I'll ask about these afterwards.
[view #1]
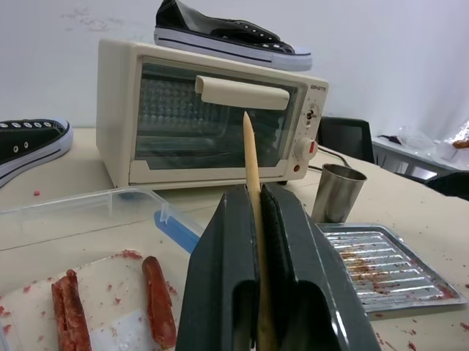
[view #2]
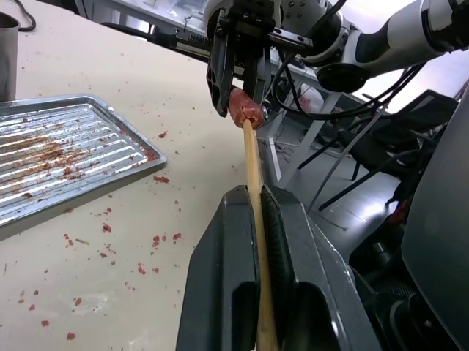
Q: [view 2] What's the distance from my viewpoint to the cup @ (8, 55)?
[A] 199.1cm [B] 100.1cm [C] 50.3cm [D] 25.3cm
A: D
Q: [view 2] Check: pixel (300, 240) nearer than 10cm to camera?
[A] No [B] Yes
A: B
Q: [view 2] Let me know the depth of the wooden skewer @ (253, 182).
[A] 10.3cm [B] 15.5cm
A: A
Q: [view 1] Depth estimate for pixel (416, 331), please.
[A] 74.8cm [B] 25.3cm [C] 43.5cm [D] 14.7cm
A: B
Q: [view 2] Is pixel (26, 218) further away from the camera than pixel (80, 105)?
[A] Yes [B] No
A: B
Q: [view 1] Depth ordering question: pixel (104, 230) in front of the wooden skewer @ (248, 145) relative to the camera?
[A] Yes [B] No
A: B
